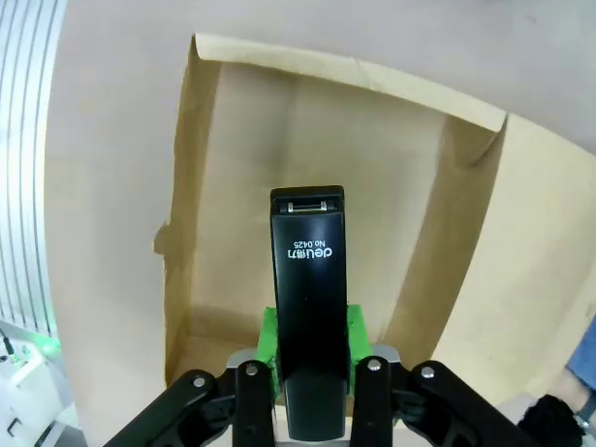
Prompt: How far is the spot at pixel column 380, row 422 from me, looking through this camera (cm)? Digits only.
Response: 7.7

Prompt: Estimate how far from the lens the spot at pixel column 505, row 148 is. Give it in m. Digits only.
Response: 0.177

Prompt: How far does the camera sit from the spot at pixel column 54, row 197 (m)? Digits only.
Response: 0.266

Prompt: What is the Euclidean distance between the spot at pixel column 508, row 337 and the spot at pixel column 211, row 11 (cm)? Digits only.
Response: 33.5

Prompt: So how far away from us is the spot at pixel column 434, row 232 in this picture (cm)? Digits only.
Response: 25.4

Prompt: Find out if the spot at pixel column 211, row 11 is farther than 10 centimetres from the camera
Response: Yes

